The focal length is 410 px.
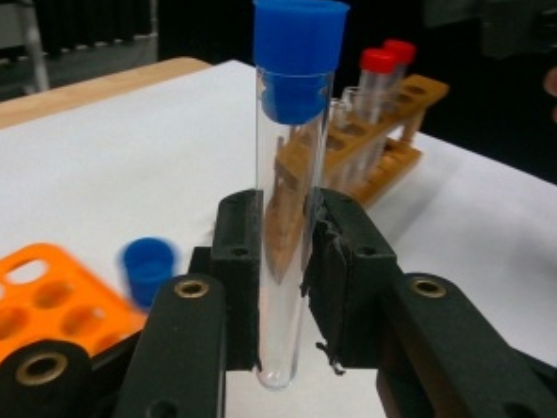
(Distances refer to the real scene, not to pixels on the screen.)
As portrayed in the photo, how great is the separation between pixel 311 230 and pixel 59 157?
339 mm

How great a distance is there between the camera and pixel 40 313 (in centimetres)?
17.4

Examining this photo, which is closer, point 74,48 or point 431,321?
point 431,321

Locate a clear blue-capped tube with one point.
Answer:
[290,174]

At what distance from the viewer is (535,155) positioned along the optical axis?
2.851ft

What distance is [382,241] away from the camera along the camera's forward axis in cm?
8.1

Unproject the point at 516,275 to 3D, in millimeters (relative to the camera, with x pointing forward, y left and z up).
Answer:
(327, -182, -51)

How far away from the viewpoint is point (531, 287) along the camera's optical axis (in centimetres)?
31.9

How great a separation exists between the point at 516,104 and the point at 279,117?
3.079 feet

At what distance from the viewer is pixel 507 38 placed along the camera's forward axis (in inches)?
7.41

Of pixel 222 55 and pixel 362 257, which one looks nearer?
pixel 362 257

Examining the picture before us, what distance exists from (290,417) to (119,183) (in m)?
0.23

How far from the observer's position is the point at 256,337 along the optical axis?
0.09m

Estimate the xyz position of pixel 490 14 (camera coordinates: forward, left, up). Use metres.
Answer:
(0.183, -0.091, 0.084)

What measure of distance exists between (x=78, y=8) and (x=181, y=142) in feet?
6.90

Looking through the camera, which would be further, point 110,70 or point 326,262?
point 110,70

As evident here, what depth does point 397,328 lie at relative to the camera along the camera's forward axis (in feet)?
0.23

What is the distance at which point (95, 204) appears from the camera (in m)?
0.31
